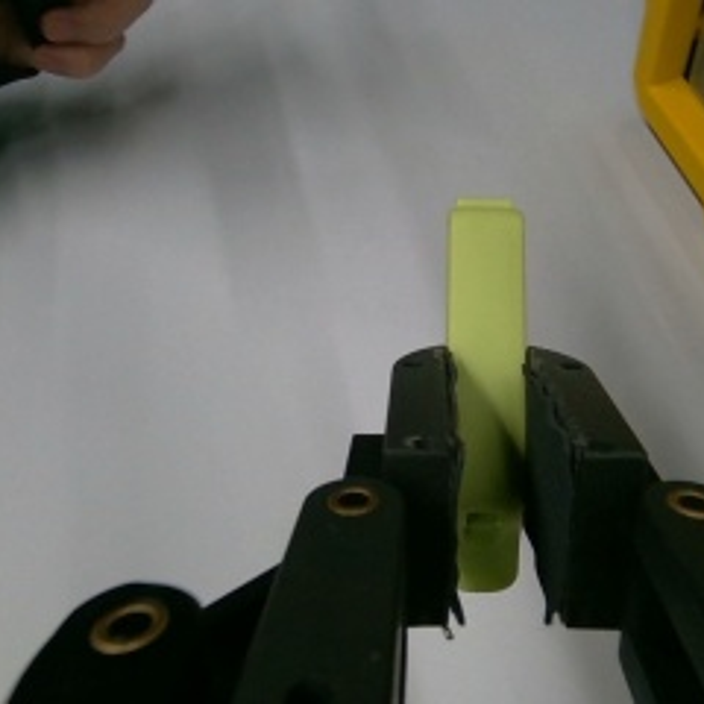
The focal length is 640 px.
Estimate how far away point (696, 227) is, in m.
0.260
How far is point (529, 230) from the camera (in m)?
0.271
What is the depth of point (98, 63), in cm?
28.9
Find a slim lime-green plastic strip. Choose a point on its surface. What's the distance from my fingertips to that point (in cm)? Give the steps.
Where the fingertips would meet: at (471, 389), depth ≈ 11.2 cm
Slim lime-green plastic strip: at (485, 227), depth ≈ 9.1 cm
Ahead = object depth − fingertip depth = 9.1 − 11.2 = -2.1 cm
Right of the fingertips ≈ 0.0 cm
Down from the fingertips ≈ -2.4 cm
Straight-line distance = √(ahead² + right² + down²) = √((-2.1)² + 0.0² + (-2.4)²) = 3.2 cm
